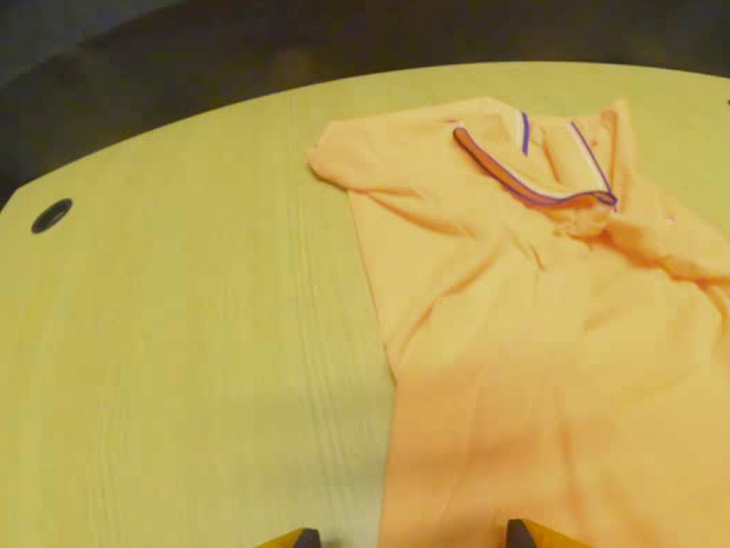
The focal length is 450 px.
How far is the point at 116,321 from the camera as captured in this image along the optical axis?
0.270 m

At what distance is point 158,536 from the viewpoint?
157 millimetres

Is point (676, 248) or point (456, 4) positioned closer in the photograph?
point (676, 248)

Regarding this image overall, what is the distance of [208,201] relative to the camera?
0.357 m

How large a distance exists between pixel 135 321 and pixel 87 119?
0.406 metres

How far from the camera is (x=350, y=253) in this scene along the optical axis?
27.6cm

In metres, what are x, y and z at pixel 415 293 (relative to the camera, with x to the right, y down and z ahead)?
(0.027, 0.012, 0.240)

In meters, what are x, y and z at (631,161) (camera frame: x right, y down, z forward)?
(0.186, -0.100, 0.270)

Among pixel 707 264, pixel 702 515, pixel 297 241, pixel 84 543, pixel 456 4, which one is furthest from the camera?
pixel 456 4

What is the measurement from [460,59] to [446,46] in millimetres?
28

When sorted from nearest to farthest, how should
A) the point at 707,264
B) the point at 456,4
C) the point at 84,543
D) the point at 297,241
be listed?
the point at 84,543
the point at 707,264
the point at 297,241
the point at 456,4

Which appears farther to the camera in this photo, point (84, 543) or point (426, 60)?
point (426, 60)

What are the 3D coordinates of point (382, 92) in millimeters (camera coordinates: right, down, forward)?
(15, -236, 472)

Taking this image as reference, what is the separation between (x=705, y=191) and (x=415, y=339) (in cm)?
29.0

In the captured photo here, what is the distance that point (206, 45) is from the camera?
445 millimetres

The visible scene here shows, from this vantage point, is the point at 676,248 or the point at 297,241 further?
the point at 297,241

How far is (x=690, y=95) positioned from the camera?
44.2 centimetres

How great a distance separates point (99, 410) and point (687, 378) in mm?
325

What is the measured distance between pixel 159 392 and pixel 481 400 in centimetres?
17.0

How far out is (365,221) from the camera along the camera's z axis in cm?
29.5

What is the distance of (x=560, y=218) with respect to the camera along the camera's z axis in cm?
25.9

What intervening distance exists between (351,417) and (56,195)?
1.654 ft

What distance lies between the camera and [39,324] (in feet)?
0.964
